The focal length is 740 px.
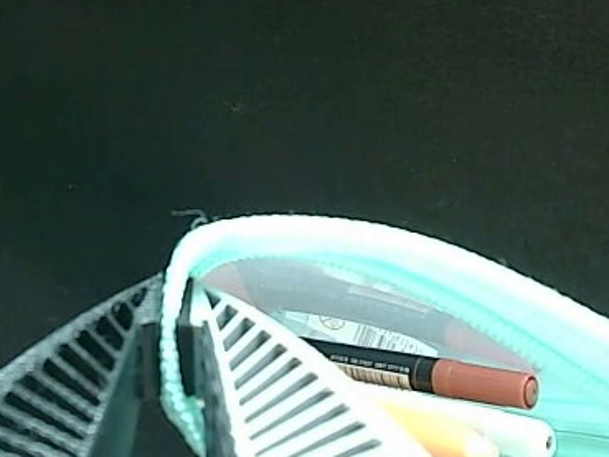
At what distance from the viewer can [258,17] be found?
12.14 inches

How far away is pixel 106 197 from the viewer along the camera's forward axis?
0.946ft

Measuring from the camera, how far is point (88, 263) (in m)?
0.284

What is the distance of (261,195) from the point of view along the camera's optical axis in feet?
0.985

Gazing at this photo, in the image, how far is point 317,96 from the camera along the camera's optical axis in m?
0.309

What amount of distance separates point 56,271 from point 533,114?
208mm

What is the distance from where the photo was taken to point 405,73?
0.317 m

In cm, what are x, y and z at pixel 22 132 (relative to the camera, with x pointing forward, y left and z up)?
(28.5, 11.1, 3.8)

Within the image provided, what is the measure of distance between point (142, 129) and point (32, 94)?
4.6 centimetres

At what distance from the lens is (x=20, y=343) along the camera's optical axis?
0.906 ft

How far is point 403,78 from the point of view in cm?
31.7

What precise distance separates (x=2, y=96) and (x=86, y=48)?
0.126 ft

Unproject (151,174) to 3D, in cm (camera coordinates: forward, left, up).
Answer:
(29.3, 6.1, 2.2)

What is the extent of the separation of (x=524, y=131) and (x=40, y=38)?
0.671 ft

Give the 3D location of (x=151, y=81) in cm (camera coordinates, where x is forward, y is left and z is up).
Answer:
(29.7, 6.2, 6.0)

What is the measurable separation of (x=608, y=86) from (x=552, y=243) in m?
0.074

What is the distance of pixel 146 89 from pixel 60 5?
49 millimetres

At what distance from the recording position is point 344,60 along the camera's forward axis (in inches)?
12.33
